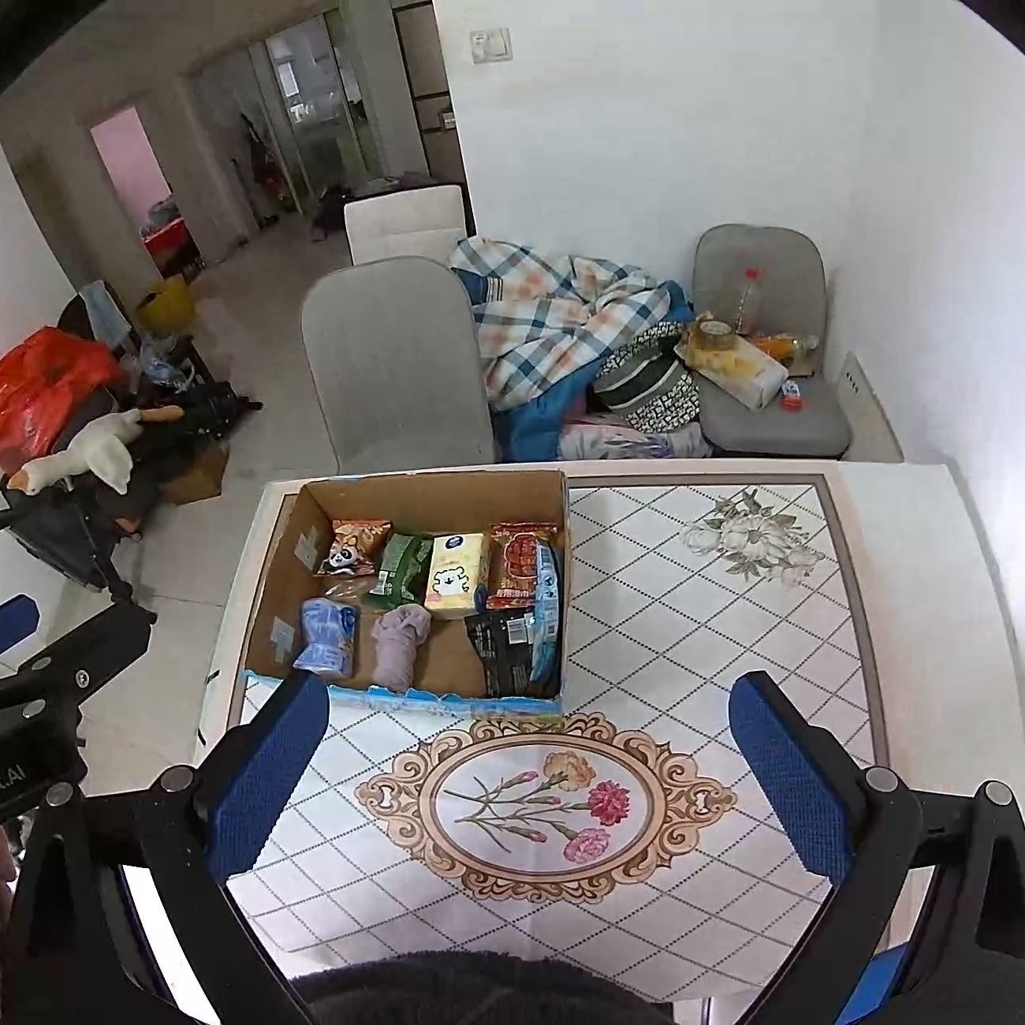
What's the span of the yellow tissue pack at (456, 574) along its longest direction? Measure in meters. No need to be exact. 0.10
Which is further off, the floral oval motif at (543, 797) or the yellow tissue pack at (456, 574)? yellow tissue pack
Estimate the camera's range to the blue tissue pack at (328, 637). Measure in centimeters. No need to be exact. 50
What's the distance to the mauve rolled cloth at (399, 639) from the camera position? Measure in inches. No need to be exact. 19
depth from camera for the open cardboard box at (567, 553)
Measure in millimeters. 452
